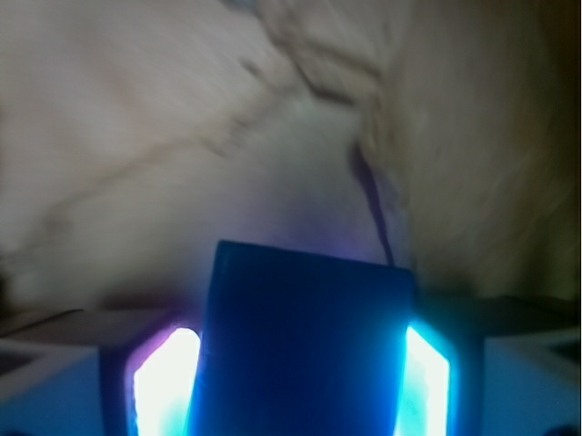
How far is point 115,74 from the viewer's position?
0.09 metres

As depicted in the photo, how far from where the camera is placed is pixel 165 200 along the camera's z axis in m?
0.09

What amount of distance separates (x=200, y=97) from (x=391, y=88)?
5.6 centimetres

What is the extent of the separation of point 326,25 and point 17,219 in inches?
4.41

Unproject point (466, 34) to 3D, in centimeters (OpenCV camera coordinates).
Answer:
(5.7, -5.6, 8.3)

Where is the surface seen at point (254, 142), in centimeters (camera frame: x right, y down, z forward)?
(-0.7, -2.5, 9.2)

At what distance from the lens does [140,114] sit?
3.49 inches

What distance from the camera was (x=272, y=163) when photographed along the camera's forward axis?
93mm

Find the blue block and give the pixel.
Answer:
[304, 336]

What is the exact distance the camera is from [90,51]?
0.274 ft

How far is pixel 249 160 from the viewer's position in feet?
0.31

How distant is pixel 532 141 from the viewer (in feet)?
0.29

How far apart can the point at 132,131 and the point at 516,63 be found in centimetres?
12.1

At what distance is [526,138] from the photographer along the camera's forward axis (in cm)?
8.8
